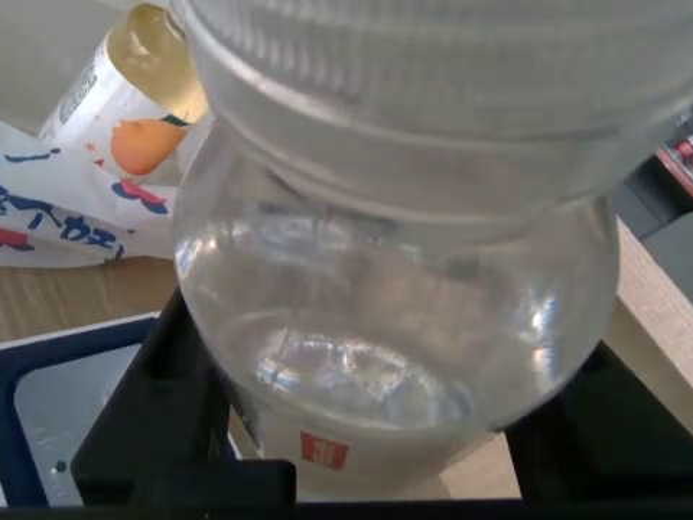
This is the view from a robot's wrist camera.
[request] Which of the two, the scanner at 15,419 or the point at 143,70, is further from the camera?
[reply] point at 143,70
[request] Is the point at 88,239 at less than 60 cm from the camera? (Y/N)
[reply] Y
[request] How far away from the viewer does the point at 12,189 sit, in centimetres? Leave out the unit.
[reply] 20.3
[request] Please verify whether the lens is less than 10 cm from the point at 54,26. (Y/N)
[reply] N
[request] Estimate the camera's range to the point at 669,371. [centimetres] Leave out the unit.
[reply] 27.0
